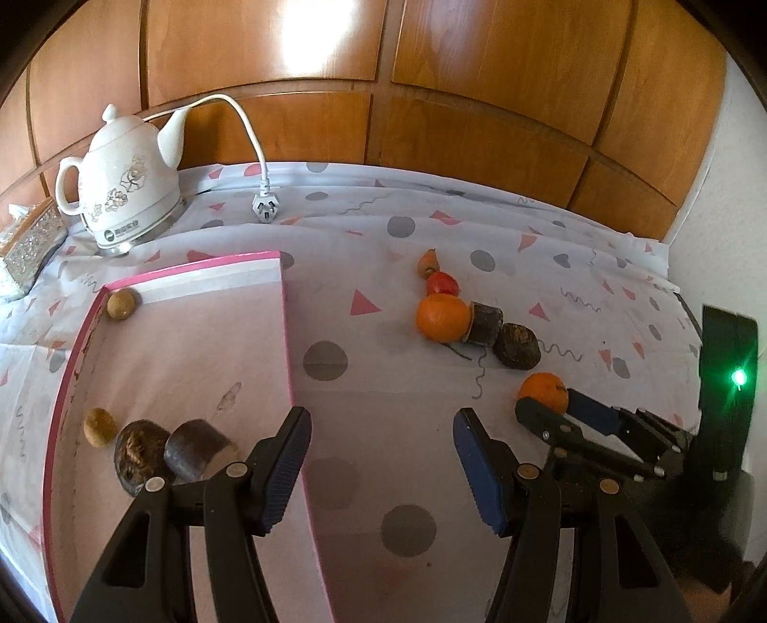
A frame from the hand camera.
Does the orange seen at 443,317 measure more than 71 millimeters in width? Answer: no
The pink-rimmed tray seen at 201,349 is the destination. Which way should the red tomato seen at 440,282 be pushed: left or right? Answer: left
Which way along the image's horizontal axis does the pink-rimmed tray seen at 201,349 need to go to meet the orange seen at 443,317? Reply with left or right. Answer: right
